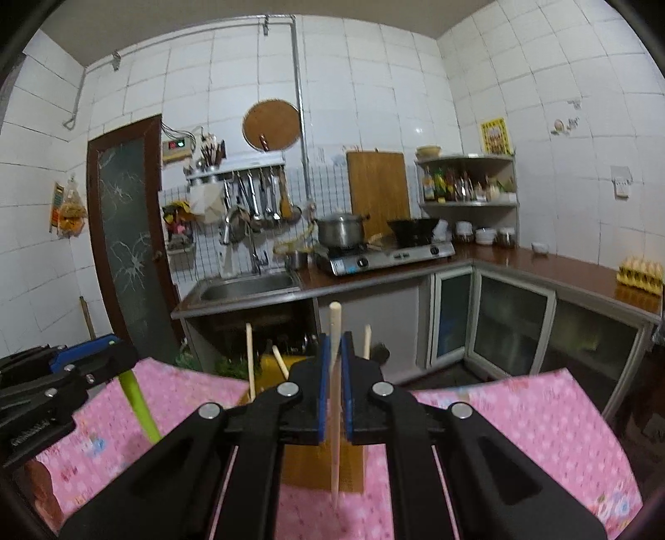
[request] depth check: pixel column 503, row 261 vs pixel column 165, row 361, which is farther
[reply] Looks like pixel column 165, row 361.
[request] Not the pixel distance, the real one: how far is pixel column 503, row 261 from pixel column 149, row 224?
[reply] Roughly 2.10m.
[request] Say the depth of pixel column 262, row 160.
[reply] That's 1.35m.
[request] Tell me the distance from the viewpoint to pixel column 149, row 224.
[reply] The camera is 1.30m from pixel column 149, row 224.
